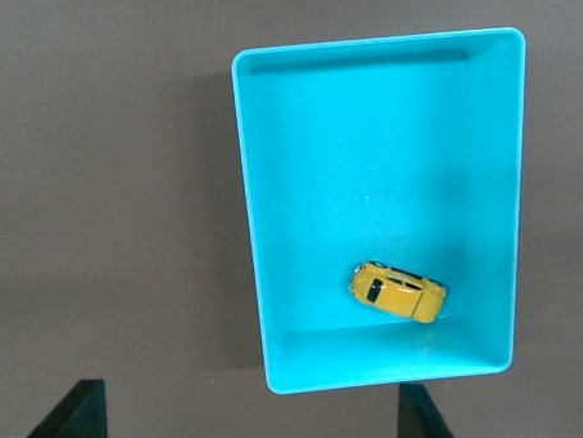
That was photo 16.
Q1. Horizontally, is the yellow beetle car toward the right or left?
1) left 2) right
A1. 2

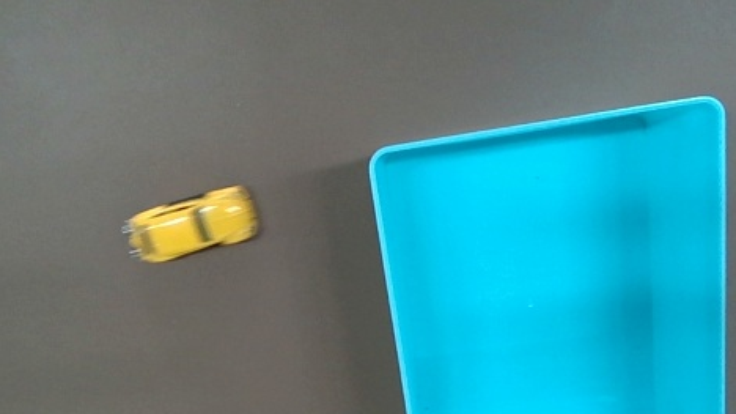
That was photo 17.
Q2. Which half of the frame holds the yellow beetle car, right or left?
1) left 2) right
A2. 1

